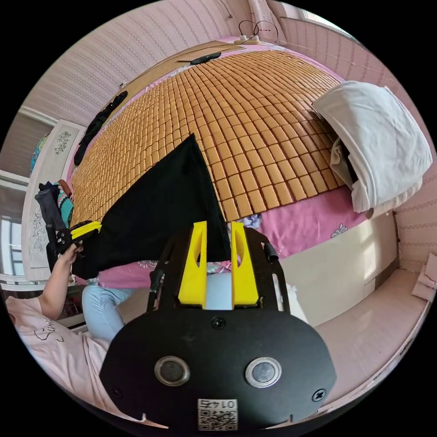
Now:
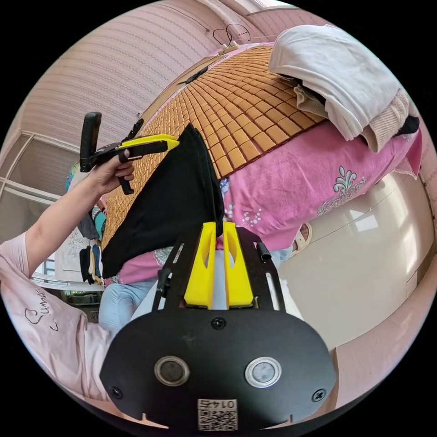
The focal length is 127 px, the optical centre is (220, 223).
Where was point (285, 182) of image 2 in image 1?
[306, 231]
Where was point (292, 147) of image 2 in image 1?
[317, 203]
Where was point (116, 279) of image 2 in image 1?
[95, 281]
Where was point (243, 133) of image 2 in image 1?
[278, 170]
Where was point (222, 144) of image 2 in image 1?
[255, 174]
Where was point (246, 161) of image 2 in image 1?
[279, 204]
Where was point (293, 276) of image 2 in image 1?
hidden
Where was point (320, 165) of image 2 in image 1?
[329, 222]
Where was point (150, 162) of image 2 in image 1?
[143, 154]
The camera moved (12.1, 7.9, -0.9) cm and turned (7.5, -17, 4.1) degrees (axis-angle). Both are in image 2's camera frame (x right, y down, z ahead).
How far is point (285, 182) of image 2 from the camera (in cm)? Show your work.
In image 1: (306, 231)
Lens distortion: too large to triangulate
Depth ≈ 15.3 cm
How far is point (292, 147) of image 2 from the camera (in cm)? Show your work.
In image 1: (317, 203)
Lens distortion: too large to triangulate
Depth ≈ 14.5 cm
